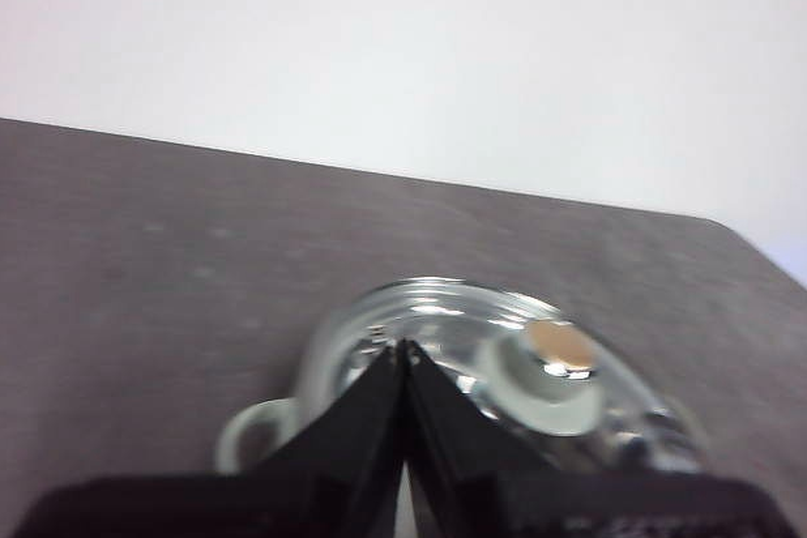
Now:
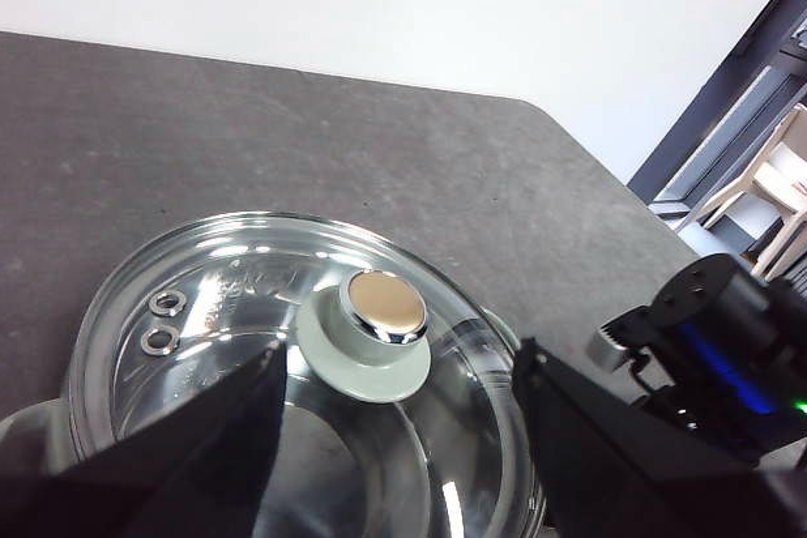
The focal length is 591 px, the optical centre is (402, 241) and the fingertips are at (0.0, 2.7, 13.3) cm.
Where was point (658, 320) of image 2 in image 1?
out of view
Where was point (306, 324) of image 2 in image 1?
[490, 365]
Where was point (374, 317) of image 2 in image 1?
[546, 355]
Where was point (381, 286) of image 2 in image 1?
[557, 334]
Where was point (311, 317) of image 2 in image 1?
[494, 360]
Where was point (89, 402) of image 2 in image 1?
[316, 402]
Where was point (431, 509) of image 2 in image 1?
out of view
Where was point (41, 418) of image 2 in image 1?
[275, 413]
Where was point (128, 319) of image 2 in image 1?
[347, 347]
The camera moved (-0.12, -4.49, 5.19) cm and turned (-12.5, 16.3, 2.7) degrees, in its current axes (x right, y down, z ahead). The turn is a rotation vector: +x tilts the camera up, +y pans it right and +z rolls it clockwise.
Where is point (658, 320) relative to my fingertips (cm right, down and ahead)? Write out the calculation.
In image 1: out of view, so can't triangulate
Depth ≈ 34.9 cm
Right of the camera = (x − centre x) × depth ÷ focal length = (658 − 402) × 34.9 ÷ 591 = 15.1 cm
Down from the camera = (y − centre y) × depth ÷ focal length = (320 − 241) × 34.9 ÷ 591 = 4.7 cm
From the fingertips = (right, down, depth) − fingertips = (15.1, 4.7, 34.9) − (0.0, 2.7, 13.3) = (15.1, 2.0, 21.6) cm
Would closing now pinch that exact spot? no
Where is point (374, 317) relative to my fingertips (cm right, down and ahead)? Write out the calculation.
In image 1: (546, 355)
Lens distortion: small
With the camera's turn undone = (546, 355) rotated by (12.5, -16.3, -2.7) degrees = (376, 220)
Parallax in y = 220 − 317 = -97 px
Pixels from centre = 220 − 241 = -21 px
Depth = (focal length × move down − pixels from centre × move ahead) ÷ parallax = (591 × (-4.49) − (-21) × 5.19) ÷ (-97) = (-2653.59 − (-108.99)) ÷ (-97) = -2544.6 ÷ (-97) = 26.2 cm
Right of the camera = (x − centre x) × depth ÷ focal length = (374 − 402) × 26.2 ÷ 591 = -1.2 cm
Down from the camera = (y − centre y) × depth ÷ focal length = (317 − 241) × 26.2 ÷ 591 = 3.4 cm
From the fingertips = (right, down, depth) − fingertips = (-1.2, 3.4, 26.2) − (0.0, 2.7, 13.3) = (-1.2, 0.7, 12.9) cm
Would closing now pinch that exact spot? no
